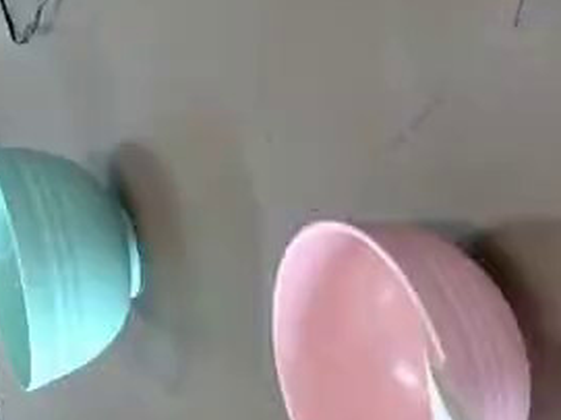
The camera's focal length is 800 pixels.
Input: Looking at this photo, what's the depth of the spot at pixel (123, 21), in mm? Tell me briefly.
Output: The z-distance from the camera to the spot at pixel (123, 21) is 628 mm.
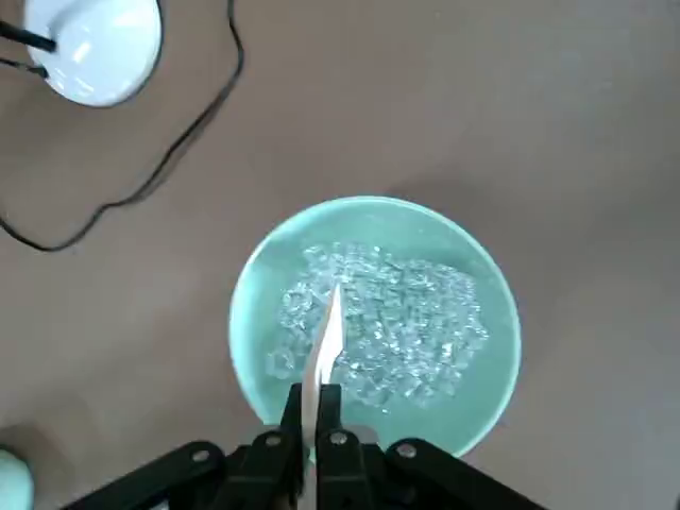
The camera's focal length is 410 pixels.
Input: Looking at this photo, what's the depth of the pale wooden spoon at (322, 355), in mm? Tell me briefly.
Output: The z-distance from the camera to the pale wooden spoon at (322, 355) is 163 mm.
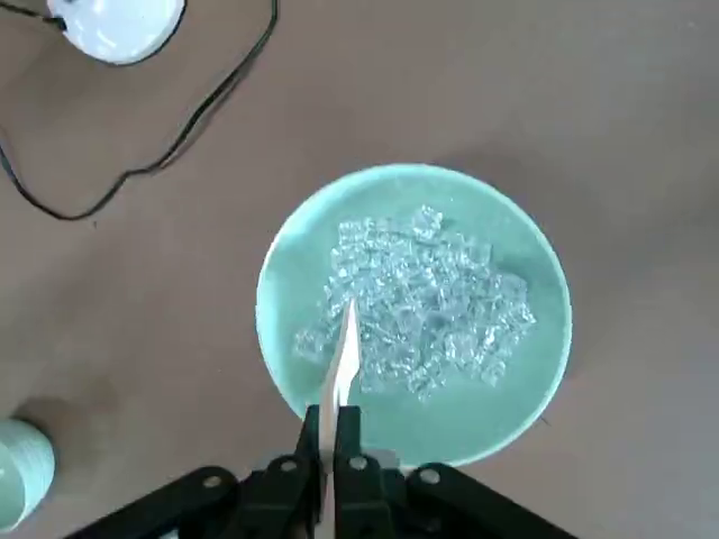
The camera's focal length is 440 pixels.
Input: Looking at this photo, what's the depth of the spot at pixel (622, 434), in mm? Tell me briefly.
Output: The z-distance from the camera to the spot at pixel (622, 434) is 350 mm.
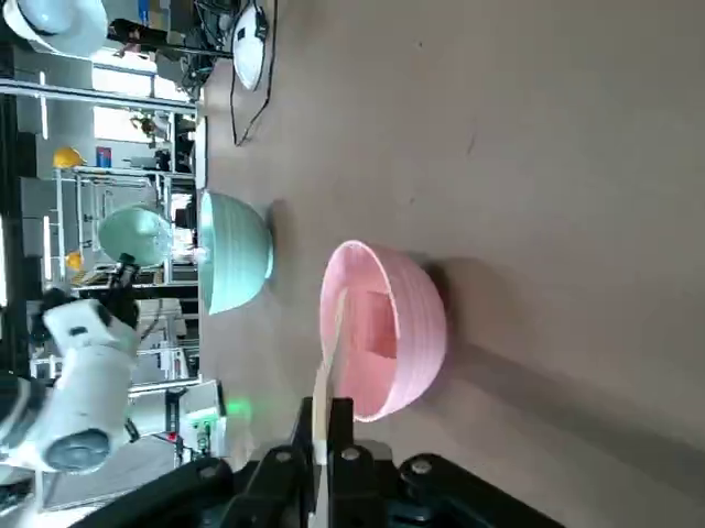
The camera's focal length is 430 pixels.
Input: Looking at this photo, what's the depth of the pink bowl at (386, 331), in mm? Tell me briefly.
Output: The z-distance from the camera to the pink bowl at (386, 331) is 329 mm.
